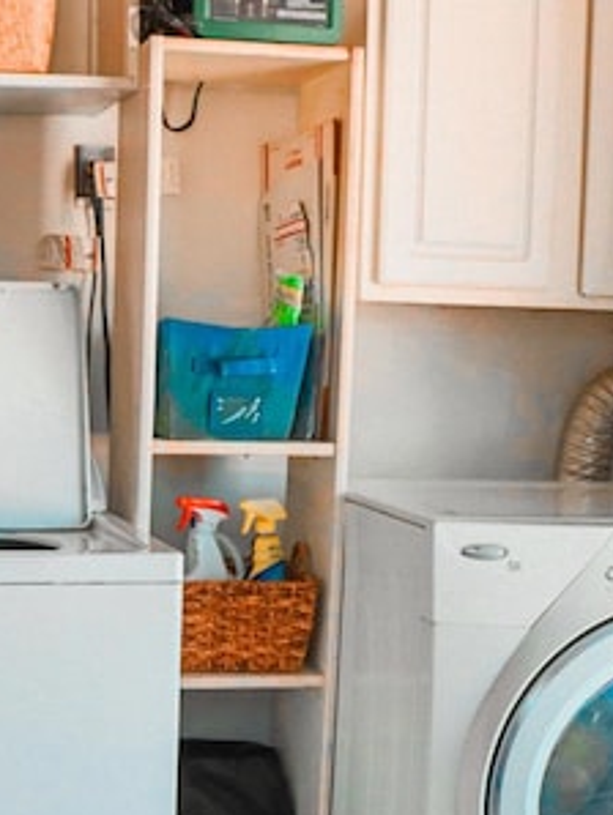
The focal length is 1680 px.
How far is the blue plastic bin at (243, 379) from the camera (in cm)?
267.6
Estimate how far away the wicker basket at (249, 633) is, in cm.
267.8
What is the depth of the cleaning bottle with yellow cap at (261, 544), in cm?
280.9
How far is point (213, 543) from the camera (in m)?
2.742
